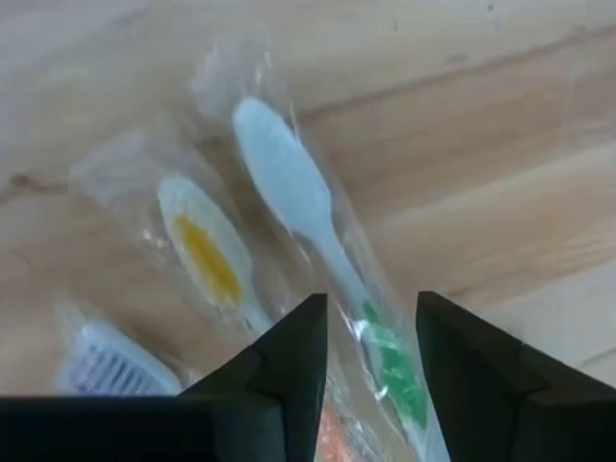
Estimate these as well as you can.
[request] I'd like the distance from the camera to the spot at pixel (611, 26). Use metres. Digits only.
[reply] 0.110
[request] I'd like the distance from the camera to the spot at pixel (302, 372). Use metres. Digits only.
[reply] 0.068
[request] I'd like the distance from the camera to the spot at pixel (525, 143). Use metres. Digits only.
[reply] 0.117
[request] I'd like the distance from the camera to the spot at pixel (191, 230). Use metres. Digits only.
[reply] 0.105
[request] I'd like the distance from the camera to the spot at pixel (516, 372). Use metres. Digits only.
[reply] 0.062
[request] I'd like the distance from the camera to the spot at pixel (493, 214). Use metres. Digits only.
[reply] 0.123
